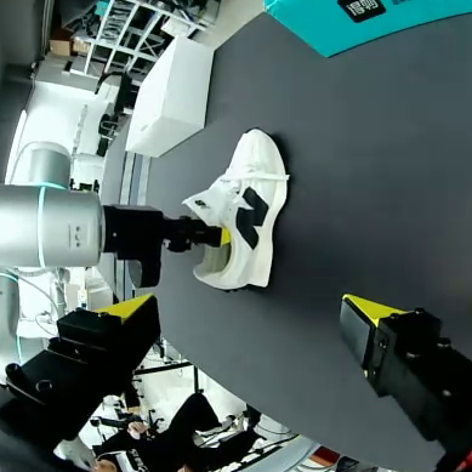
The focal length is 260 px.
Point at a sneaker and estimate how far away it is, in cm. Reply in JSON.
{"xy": [245, 199], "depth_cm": 41.3}
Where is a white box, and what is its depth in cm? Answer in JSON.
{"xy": [169, 113], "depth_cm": 62.2}
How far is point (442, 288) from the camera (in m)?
0.226
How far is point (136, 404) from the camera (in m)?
3.631
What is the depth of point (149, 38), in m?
3.445
